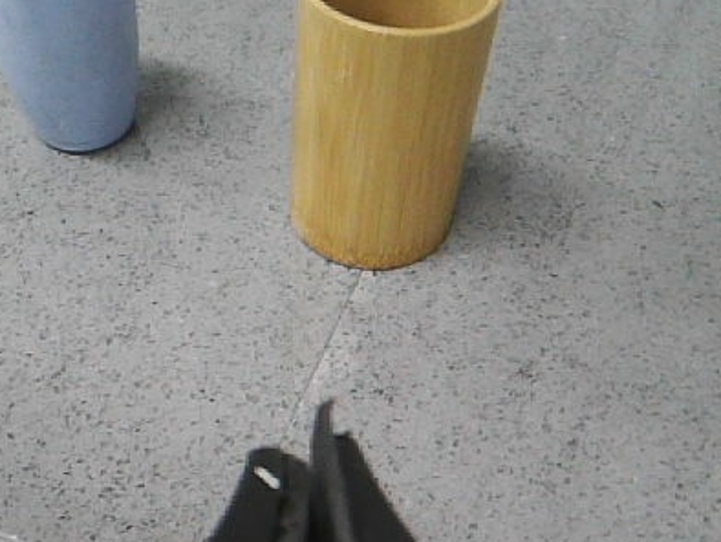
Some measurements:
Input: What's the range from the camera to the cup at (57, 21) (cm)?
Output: 39.6
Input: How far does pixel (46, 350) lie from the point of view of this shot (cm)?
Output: 38.4
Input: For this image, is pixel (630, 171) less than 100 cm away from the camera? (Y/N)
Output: Y.
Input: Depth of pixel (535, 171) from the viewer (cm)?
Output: 48.5
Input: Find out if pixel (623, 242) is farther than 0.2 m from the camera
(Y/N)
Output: Y.
